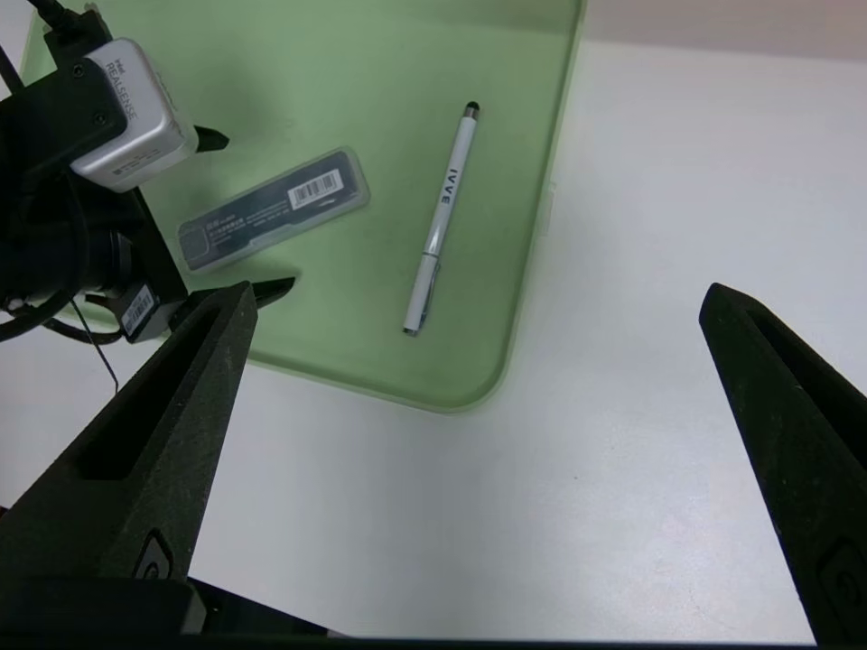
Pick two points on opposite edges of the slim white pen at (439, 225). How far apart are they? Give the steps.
Actual size ~ 13.9 cm
Opposite edges: (410, 335), (472, 102)
Size in the image = sqrt((472 - 410)**2 + (335 - 102)**2) = 241 px
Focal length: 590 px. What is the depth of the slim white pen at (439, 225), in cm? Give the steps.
Depth = focal length * actual size / size in the image = 590 * 13.9 / 241 = 34.0 cm
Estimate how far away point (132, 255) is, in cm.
27.3
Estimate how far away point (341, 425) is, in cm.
35.2
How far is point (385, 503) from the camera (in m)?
0.34
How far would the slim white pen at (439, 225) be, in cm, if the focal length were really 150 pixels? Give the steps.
Depth = focal length * actual size / size in the image = 150 * 13.9 / 241 = 8.7 cm
